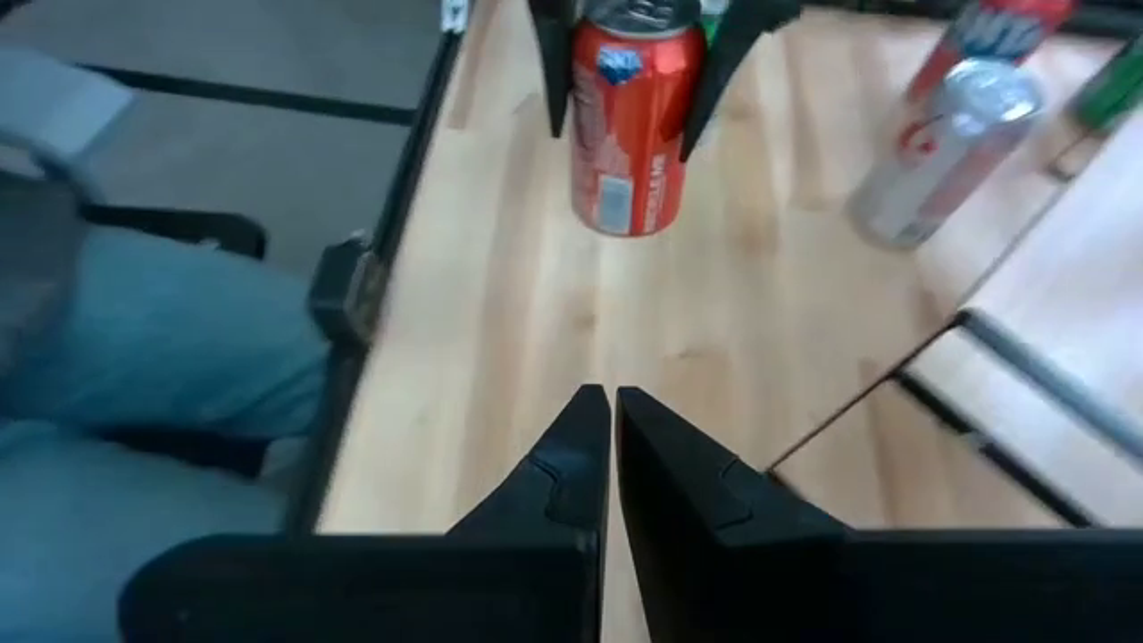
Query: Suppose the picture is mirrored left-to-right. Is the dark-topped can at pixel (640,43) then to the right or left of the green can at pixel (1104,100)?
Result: right
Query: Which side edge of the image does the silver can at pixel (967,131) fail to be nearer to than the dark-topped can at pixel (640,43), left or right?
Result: left
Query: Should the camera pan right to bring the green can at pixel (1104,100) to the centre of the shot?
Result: yes
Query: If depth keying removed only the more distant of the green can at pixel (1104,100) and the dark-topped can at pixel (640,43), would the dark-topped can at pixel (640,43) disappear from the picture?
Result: no
